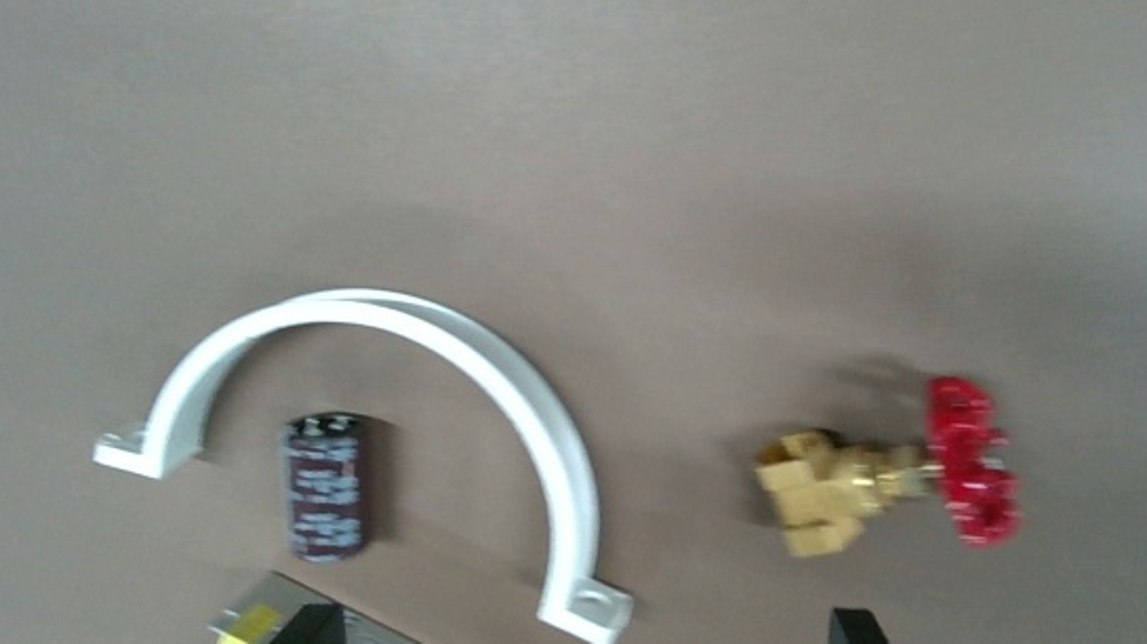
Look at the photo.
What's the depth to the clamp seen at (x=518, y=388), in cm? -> 26.5 centimetres
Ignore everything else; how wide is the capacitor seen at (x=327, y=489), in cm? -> 2.7 centimetres
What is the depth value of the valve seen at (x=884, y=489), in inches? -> 9.9 inches
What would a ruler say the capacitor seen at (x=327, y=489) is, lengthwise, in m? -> 0.051 metres
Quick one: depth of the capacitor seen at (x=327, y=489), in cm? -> 28.0 centimetres
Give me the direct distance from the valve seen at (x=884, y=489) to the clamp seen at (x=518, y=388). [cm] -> 12.0 centimetres
